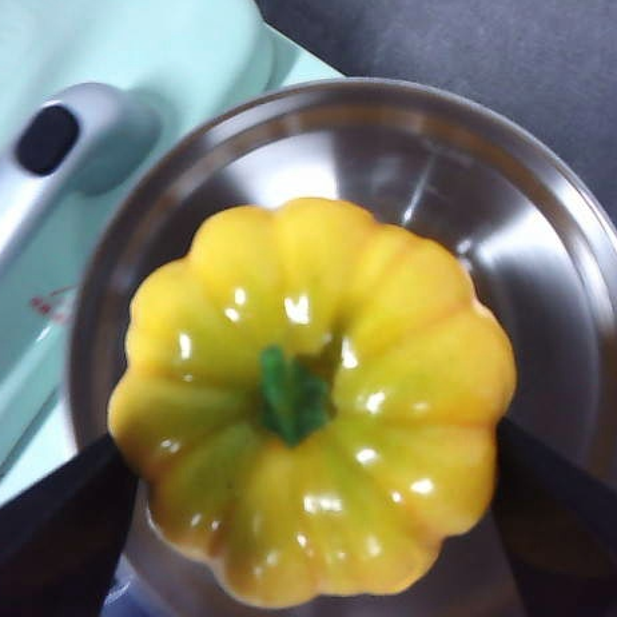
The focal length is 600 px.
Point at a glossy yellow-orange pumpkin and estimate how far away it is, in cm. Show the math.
Pixel: (311, 397)
Edges: (129, 368), (494, 443)
Size in pixels = sqrt((494 - 129)^2 + (443 - 368)^2) = 373 px
True size ≈ 6.5 cm
Depth = focal length * true size / size in pixels = 600 * 6.5 / 373 = 10.5 cm
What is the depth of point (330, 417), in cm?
10.4
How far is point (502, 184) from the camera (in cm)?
15.9
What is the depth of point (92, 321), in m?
0.172
